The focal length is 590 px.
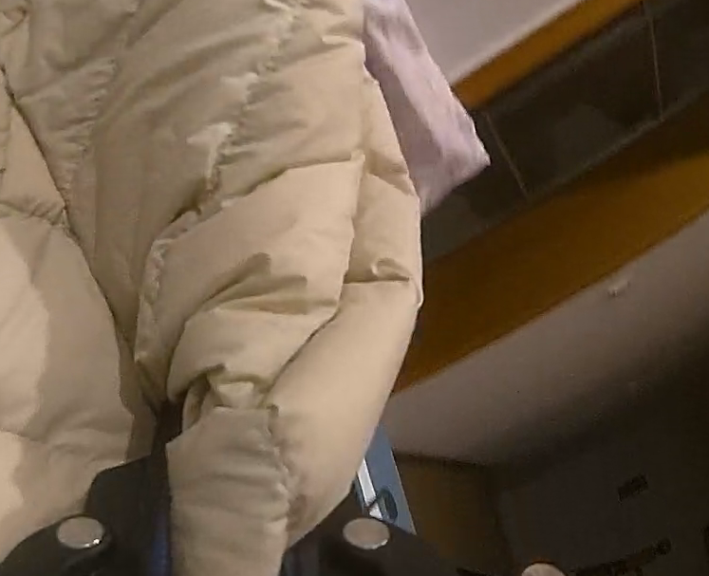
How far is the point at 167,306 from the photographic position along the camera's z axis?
0.099 meters

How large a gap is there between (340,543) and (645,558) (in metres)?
4.539

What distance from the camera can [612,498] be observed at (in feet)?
12.832

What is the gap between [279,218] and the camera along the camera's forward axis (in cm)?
9.6

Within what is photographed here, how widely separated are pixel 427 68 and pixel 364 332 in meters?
0.647

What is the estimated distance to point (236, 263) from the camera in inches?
3.70

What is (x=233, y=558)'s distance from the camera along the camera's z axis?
0.072 m

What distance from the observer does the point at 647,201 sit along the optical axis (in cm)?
144.4

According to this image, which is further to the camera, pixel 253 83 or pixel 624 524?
pixel 624 524

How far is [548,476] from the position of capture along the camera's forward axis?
14.119 ft

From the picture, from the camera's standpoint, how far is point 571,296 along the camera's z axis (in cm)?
155.6

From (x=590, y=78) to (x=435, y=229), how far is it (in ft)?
2.282

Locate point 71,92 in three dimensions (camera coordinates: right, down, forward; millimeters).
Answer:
(-64, -46, 119)

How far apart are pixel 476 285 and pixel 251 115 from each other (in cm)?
171.3

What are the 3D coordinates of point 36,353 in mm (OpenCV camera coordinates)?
(-65, 14, 108)

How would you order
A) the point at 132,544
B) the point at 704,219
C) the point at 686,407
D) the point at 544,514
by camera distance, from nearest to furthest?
the point at 132,544 < the point at 704,219 < the point at 686,407 < the point at 544,514

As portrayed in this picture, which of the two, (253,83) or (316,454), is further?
(253,83)

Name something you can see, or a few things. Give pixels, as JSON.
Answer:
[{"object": "dark recessed shelf", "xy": [664, 61]}]
